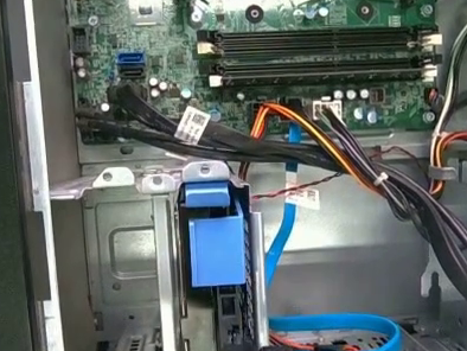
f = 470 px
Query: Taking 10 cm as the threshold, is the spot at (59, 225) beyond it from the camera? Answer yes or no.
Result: yes
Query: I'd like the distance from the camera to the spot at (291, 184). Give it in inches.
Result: ~10.9 in
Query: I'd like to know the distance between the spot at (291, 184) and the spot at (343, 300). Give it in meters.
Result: ~0.126 m
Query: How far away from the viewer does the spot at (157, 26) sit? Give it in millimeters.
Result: ~308 mm
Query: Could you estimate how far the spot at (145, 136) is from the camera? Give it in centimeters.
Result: ~25.8 cm
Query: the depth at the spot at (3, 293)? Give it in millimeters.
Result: ~156 mm
